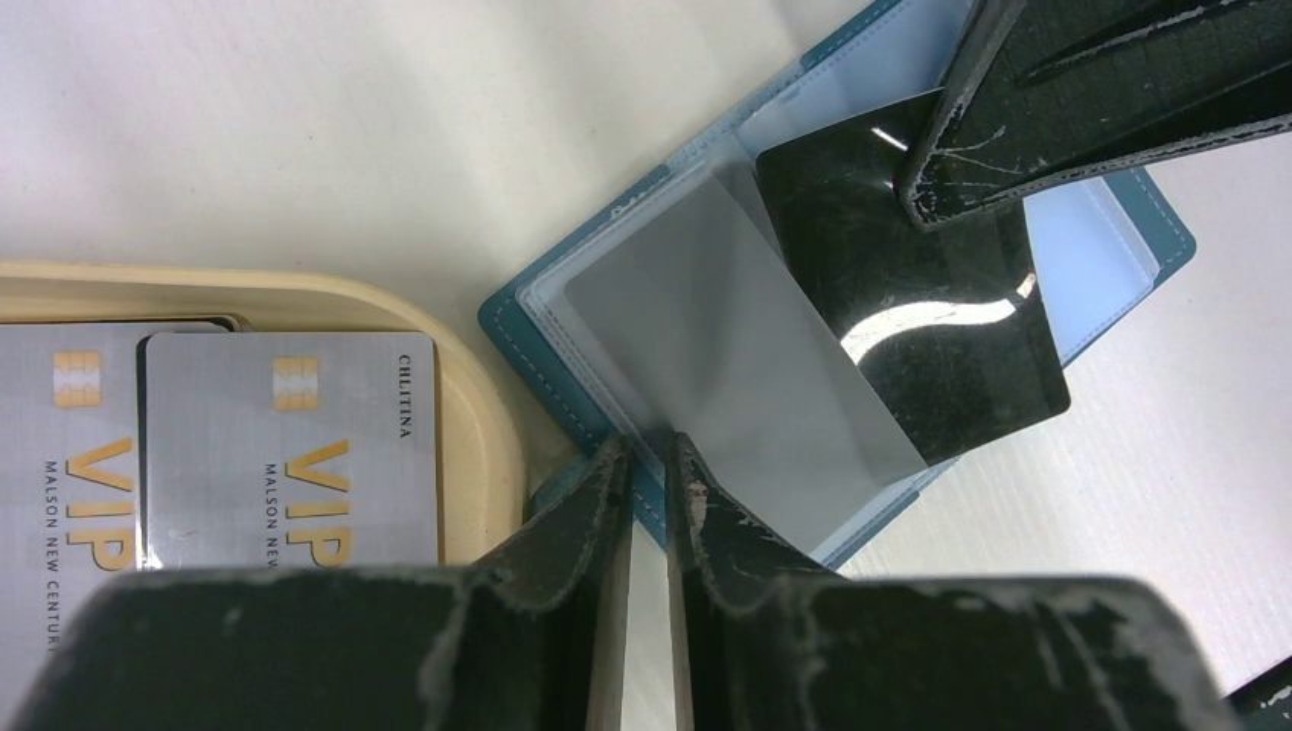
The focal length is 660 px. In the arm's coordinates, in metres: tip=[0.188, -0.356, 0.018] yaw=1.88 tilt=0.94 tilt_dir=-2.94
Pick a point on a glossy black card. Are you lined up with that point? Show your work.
Glossy black card: pixel (914, 322)
Where the gripper would land if it went straight down: (644, 448)
Offset right in the image ~ 0.063 m
Offset up in the image ~ 0.029 m
Image right, in the arm's axes = (cos(yaw), sin(yaw)) = (cos(1.88), sin(1.88)) = (-0.304, 0.953)
Image up, in the arm's axes = (-sin(yaw), cos(yaw)) = (-0.953, -0.304)
Move = offset right * image right + offset up * image up = 0.063 * (-0.304, 0.953) + 0.029 * (-0.953, -0.304) = (-0.047, 0.051) m
Goal = tip + move = (0.188, -0.356) + (-0.047, 0.051) = (0.141, -0.305) m
Length of the move = sqrt((-0.047)**2 + 0.051**2) = 0.069 m
Lined up (within 0.02 m)? 0.069 >= 0.02, so no
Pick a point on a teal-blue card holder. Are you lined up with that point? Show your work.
Teal-blue card holder: pixel (541, 326)
Where the gripper would land if it went straight down: (644, 448)
Offset right in the image ~ -0.023 m
Offset up in the image ~ 0.027 m
Image right, in the arm's axes = (cos(yaw), sin(yaw)) = (cos(1.88), sin(1.88)) = (-0.304, 0.953)
Image up, in the arm's axes = (-sin(yaw), cos(yaw)) = (-0.953, -0.304)
Move = offset right * image right + offset up * image up = -0.023 * (-0.304, 0.953) + 0.027 * (-0.953, -0.304) = (-0.019, -0.030) m
Goal = tip + move = (0.188, -0.356) + (-0.019, -0.030) = (0.169, -0.386) m
Length of the move = sqrt((-0.019)**2 + (-0.030)**2) = 0.036 m
Lined up (within 0.02 m)? 0.036 >= 0.02, so no
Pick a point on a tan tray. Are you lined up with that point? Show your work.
Tan tray: pixel (456, 396)
Where the gripper would land if it went straight down: (644, 448)
Offset right in the image ~ -0.041 m
Offset up in the image ~ 0.012 m
Image right, in the arm's axes = (cos(yaw), sin(yaw)) = (cos(1.88), sin(1.88)) = (-0.304, 0.953)
Image up, in the arm's axes = (-sin(yaw), cos(yaw)) = (-0.953, -0.304)
Move = offset right * image right + offset up * image up = -0.041 * (-0.304, 0.953) + 0.012 * (-0.953, -0.304) = (0.001, -0.043) m
Goal = tip + move = (0.188, -0.356) + (0.001, -0.043) = (0.189, -0.399) m
Length of the move = sqrt(0.001**2 + (-0.043)**2) = 0.043 m
Lined up (within 0.02 m)? 0.043 >= 0.02, so no
